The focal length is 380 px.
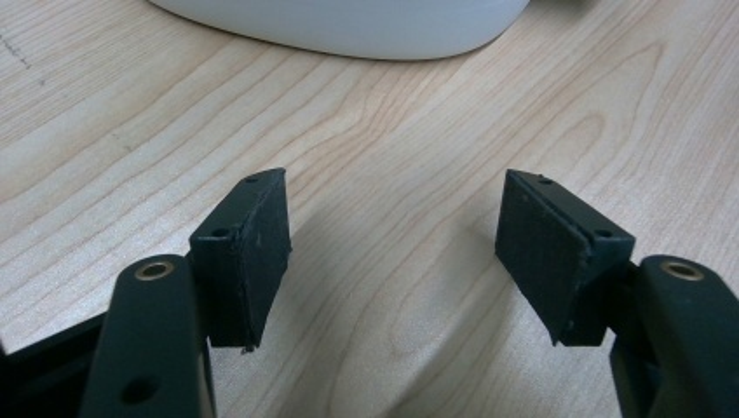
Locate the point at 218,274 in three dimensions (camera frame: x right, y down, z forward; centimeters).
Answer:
(-2.7, 1.2, 6.8)

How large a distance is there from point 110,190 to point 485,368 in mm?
118

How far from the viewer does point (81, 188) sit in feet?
0.373

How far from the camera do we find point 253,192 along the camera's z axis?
8.0cm

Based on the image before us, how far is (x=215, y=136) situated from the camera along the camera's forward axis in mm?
123

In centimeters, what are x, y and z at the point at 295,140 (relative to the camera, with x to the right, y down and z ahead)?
(-2.4, -2.2, 12.3)

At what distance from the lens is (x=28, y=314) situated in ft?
0.320

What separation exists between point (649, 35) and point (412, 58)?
0.097m

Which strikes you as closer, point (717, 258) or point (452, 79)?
point (717, 258)

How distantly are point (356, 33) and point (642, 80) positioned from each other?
0.344 ft

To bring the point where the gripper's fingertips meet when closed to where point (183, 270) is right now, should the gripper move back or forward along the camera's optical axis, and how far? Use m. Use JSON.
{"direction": "back", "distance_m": 0.042}

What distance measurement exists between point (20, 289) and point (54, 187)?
31mm

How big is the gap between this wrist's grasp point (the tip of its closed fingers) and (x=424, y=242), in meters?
0.018

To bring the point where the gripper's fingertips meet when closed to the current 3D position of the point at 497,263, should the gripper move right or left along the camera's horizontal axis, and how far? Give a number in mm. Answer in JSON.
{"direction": "right", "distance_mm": 31}

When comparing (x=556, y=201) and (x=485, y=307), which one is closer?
(x=556, y=201)

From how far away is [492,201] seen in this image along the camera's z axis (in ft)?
0.374

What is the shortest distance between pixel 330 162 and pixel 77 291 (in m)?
0.078

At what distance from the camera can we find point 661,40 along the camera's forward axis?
0.480 feet

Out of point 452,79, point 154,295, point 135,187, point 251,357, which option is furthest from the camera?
point 452,79

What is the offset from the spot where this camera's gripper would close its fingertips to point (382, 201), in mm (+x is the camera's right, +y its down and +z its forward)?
(-1, 2, 6)

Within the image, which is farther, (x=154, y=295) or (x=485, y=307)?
(x=485, y=307)

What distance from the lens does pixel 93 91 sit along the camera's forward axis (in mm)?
131

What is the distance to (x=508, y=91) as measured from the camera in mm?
133

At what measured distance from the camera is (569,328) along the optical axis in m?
0.065

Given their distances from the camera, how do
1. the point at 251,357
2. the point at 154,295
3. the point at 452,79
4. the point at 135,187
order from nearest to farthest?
the point at 154,295, the point at 251,357, the point at 135,187, the point at 452,79

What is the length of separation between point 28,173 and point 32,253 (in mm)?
28

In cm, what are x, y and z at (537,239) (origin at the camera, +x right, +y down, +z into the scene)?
(3.3, 0.6, 7.4)
